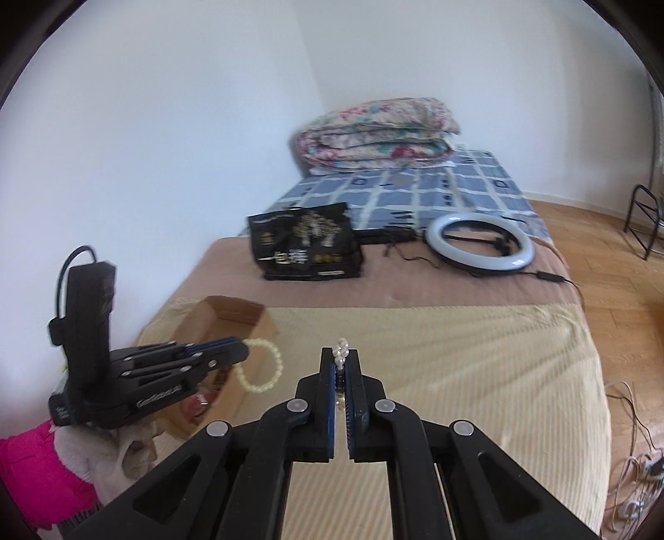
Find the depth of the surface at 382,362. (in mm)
Approximately 351 millimeters
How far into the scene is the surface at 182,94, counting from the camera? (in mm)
Approximately 526 millimeters
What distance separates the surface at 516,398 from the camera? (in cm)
Approximately 24.9 centimeters
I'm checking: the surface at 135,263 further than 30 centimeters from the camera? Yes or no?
Yes
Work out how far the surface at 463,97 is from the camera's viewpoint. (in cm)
Approximately 101.7 centimeters
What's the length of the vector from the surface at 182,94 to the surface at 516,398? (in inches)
Approximately 42.7 inches
